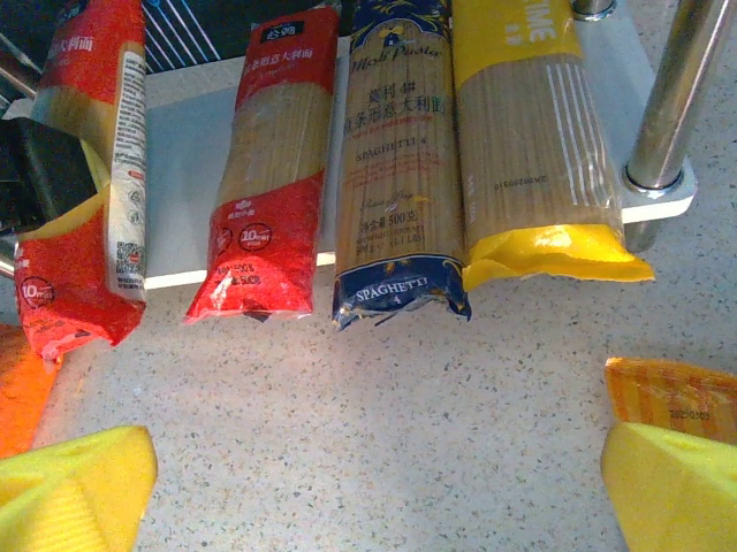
- distance camera to the dark blue pack located at x=397, y=161: 0.27 meters
- distance camera to the yellow pack located at x=536, y=150: 0.25 meters
- distance camera to the point at x=35, y=40: 0.60 meters
